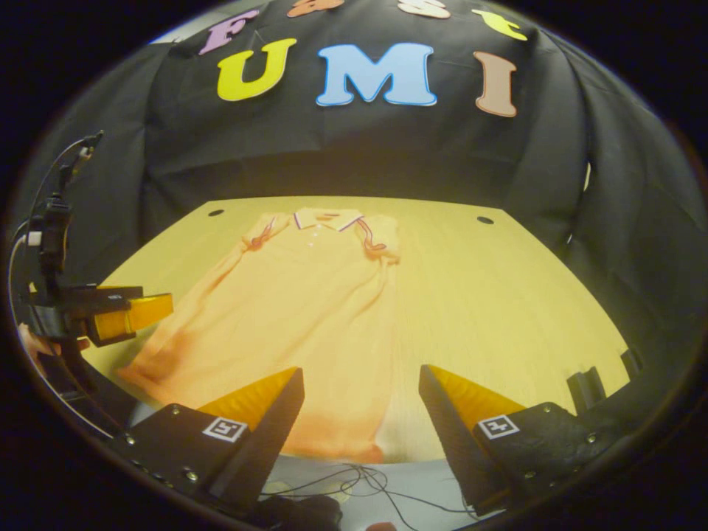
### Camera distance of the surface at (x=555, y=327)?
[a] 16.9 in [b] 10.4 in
[b] 10.4 in

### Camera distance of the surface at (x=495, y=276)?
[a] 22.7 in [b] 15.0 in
[b] 15.0 in

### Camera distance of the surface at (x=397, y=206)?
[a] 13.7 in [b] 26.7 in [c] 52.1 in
[b] 26.7 in

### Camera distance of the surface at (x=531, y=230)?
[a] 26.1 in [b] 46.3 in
[a] 26.1 in

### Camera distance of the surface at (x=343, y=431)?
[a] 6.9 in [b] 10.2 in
[a] 6.9 in

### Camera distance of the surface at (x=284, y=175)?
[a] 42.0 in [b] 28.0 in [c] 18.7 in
[b] 28.0 in

